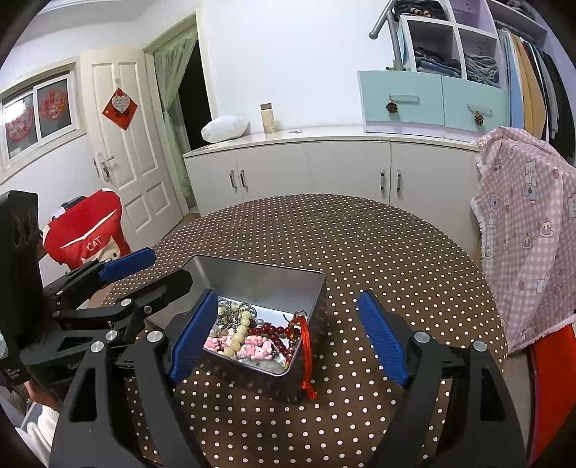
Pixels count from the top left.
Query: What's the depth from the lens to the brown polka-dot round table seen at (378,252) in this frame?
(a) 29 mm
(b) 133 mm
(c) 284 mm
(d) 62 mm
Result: (c)
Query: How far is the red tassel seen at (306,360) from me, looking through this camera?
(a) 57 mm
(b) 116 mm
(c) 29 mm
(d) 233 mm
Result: (b)
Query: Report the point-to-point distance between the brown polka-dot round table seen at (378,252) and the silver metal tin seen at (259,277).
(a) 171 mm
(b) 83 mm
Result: (a)
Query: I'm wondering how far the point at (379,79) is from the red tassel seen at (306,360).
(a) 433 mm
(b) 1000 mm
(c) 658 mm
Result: (b)
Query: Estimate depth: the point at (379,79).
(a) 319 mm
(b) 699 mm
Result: (b)
